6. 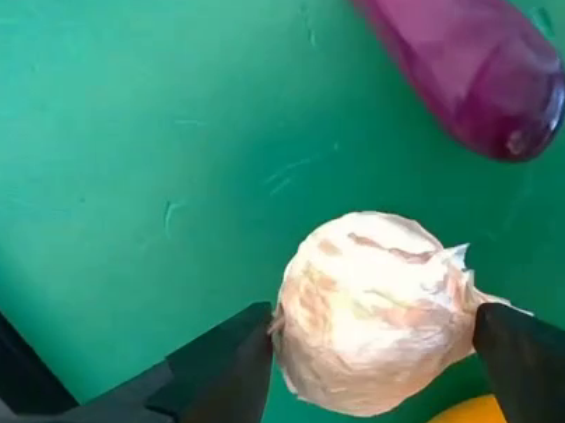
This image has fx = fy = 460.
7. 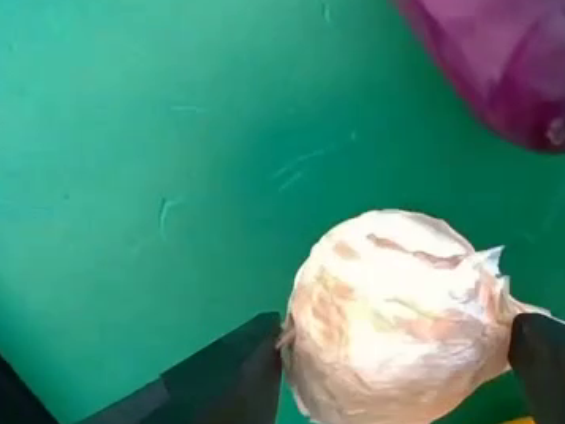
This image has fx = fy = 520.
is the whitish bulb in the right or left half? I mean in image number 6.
right
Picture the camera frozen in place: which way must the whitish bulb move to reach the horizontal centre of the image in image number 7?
left
